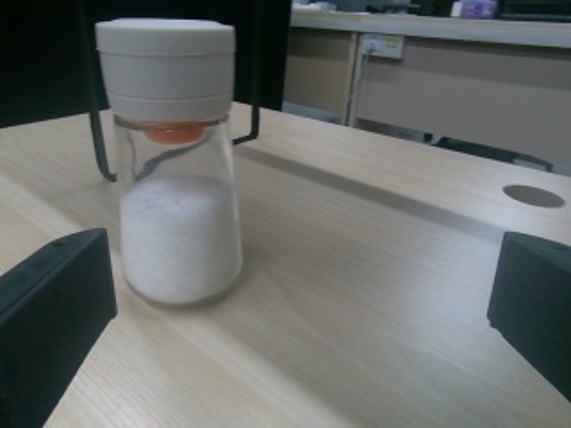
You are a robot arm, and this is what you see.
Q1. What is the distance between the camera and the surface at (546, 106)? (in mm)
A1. 1301 mm

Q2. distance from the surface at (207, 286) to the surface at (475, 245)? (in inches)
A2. 7.6 in

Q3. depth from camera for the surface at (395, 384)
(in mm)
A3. 171 mm

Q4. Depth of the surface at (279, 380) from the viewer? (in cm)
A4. 16.7 cm

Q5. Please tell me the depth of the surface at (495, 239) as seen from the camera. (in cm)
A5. 29.1 cm

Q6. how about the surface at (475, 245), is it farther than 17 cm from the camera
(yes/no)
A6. yes

